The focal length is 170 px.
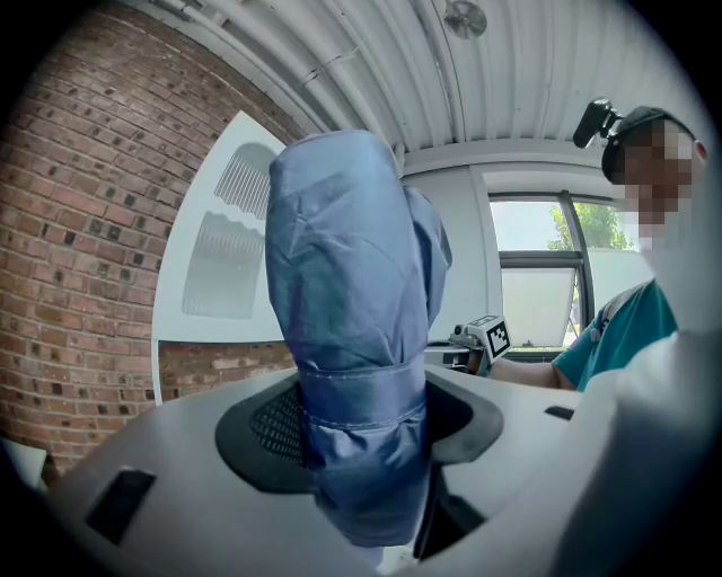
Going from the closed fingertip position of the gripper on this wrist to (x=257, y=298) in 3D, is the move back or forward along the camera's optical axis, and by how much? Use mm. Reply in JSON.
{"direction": "forward", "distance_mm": 312}

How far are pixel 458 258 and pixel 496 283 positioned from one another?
33.1 centimetres

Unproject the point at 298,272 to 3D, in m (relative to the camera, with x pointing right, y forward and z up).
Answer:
(-0.023, 0.061, 0.006)

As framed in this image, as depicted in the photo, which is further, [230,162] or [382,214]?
[230,162]

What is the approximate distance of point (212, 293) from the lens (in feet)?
1.065

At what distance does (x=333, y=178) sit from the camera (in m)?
0.058

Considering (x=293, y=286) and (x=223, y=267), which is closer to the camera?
(x=293, y=286)

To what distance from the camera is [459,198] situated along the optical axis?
1.216 m

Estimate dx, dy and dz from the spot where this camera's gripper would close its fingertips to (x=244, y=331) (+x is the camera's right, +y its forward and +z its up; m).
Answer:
(-0.305, 0.273, -0.061)

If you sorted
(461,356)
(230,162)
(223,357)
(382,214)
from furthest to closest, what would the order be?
(223,357) > (230,162) > (461,356) > (382,214)

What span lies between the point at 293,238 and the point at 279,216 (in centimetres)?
1.2

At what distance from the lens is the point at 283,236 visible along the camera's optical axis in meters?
0.061

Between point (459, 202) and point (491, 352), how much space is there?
140.9cm

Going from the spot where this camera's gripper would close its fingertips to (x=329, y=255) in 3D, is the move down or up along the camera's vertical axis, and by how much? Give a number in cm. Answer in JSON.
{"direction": "up", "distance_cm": 6.5}

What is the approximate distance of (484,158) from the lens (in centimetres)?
105.2

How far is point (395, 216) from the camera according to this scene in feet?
0.205

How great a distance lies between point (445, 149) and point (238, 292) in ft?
6.069

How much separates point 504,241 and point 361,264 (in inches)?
71.04

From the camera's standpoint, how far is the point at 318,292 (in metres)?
0.060

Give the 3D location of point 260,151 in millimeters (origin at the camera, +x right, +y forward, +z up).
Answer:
(-297, 385, 407)

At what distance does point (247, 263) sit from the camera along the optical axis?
40.3 centimetres

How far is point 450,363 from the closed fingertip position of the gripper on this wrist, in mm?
228

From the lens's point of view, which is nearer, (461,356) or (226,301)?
(461,356)

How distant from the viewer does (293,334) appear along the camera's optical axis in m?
0.063

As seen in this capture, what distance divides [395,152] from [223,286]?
5.592 feet

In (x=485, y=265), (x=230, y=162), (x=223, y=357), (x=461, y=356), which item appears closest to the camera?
(x=461, y=356)

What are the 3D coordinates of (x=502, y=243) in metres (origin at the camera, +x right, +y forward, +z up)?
(1.281, 1.243, 0.391)
